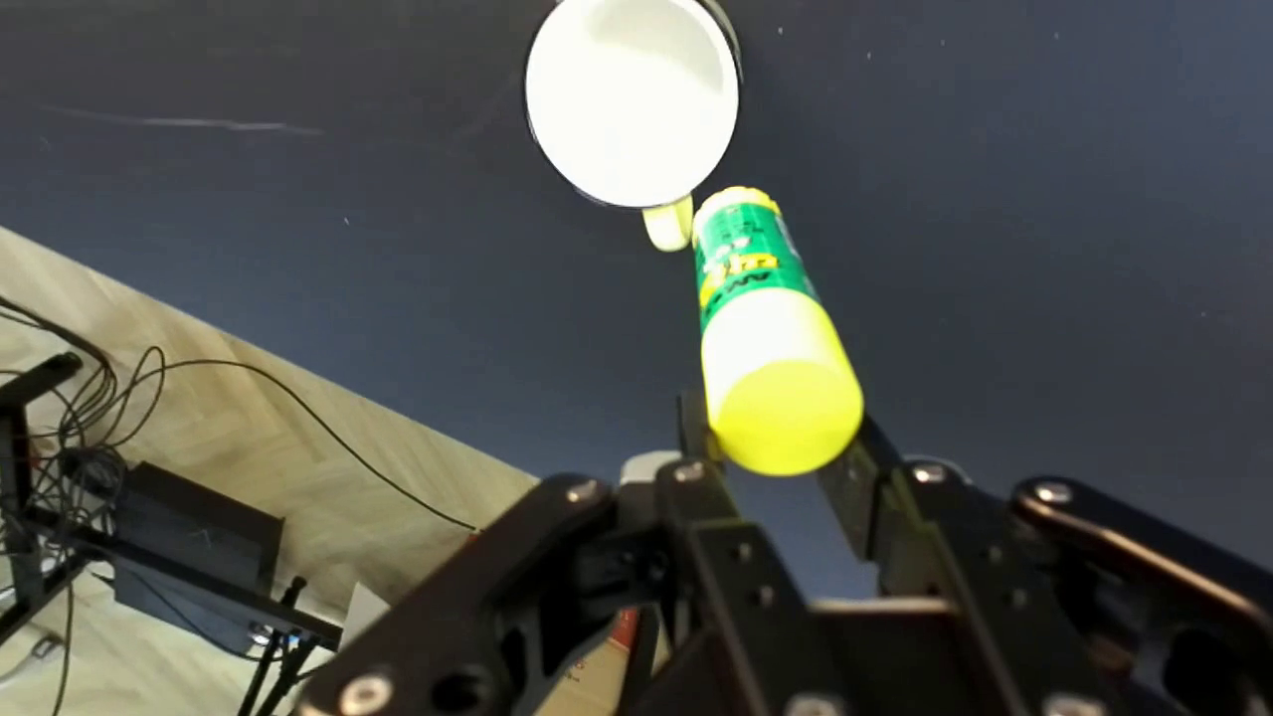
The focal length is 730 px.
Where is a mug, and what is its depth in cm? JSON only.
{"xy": [634, 66], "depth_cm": 30.6}
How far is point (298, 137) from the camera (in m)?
0.441
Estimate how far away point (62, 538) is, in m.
1.686
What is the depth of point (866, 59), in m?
0.367
